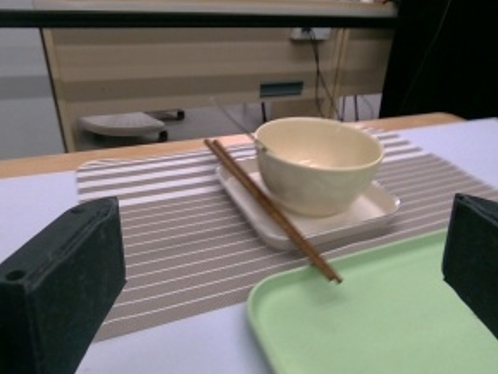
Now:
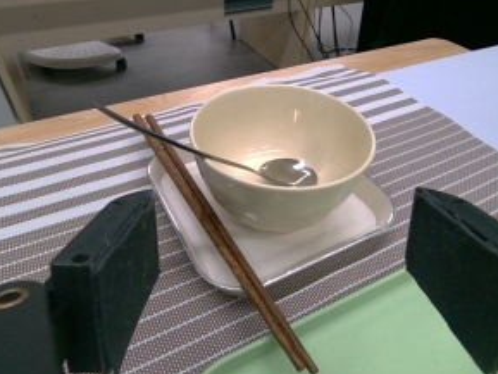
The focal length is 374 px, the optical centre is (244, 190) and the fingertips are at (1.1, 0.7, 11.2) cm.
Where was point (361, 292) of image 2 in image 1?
[374, 247]
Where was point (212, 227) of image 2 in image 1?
[266, 202]
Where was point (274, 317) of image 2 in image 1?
[312, 250]
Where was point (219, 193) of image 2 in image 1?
[273, 182]
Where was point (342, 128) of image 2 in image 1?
[359, 147]
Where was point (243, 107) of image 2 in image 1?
[289, 131]
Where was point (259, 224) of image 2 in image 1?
[300, 206]
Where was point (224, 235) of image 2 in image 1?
[275, 206]
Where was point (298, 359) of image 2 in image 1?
[329, 272]
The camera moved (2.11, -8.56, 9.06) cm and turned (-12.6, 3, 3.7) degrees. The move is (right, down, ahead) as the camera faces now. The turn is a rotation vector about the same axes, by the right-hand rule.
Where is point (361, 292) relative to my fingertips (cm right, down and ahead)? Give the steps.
In image 1: (374, 247)
Lens distortion: small
With the camera's turn undone = (374, 247) rotated by (12.6, -3, -3.7) degrees = (352, 156)
Disparity in y = 156 − 292 = -136 px
Pixels from centre = 156 − 190 = -34 px
Depth = (focal length × move down − pixels from centre × move ahead) ÷ disparity = (374 × (-8.56) − (-34) × 9.06) ÷ (-136) = (-3201.44 − (-308.04)) ÷ (-136) = -2893.4 ÷ (-136) = 21.3 cm
Right of the camera = (x − centre x) × depth ÷ focal length = (361 − 244) × 21.3 ÷ 374 = 6.7 cm
Down from the camera = (y − centre y) × depth ÷ focal length = (292 − 190) × 21.3 ÷ 374 = 5.8 cm
From the fingertips = (right, down, depth) − fingertips = (6.7, 5.8, 21.3) − (1.1, 0.7, 11.2) = (5.6, 5.1, 10.1) cm
Between the fingers? no
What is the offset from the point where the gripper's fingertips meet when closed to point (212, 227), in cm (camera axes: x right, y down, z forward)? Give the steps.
In image 1: (266, 202)
Lens distortion: small
With the camera's turn undone = (266, 202) rotated by (12.6, -3, -3.7) degrees = (245, 118)
Disparity in y = 118 − 227 = -109 px
Pixels from centre = 118 − 190 = -72 px
Depth = (focal length × move down − pixels from centre × move ahead) ÷ disparity = (374 × (-8.56) − (-72) × 9.06) ÷ (-109) = (-3201.44 − (-652.32)) ÷ (-109) = -2549.12 ÷ (-109) = 23.4 cm
Right of the camera = (x − centre x) × depth ÷ focal length = (212 − 244) × 23.4 ÷ 374 = -2.0 cm
Down from the camera = (y − centre y) × depth ÷ focal length = (227 − 190) × 23.4 ÷ 374 = 2.3 cm
From the fingertips = (right, down, depth) − fingertips = (-2.0, 2.3, 23.4) − (1.1, 0.7, 11.2) = (-3.1, 1.6, 12.2) cm
Between the fingers? no
